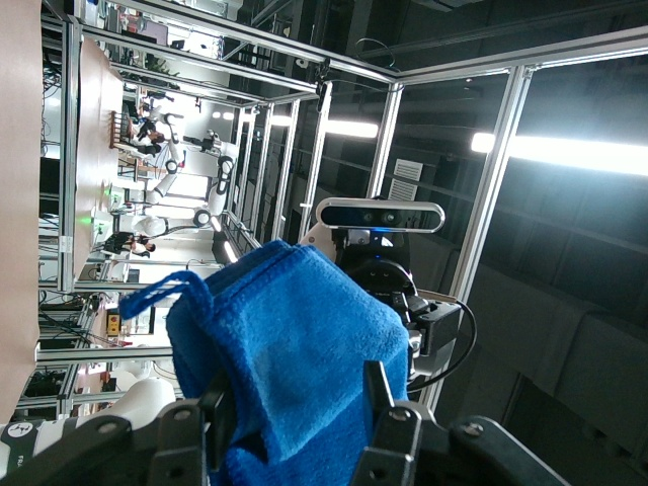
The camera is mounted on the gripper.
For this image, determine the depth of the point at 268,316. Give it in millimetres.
172 mm
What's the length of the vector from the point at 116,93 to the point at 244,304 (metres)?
3.12 m
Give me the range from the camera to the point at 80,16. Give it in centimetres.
150 cm
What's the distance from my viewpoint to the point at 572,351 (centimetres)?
216 cm
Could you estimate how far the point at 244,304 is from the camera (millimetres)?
163 mm
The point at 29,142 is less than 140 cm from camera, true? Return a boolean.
true
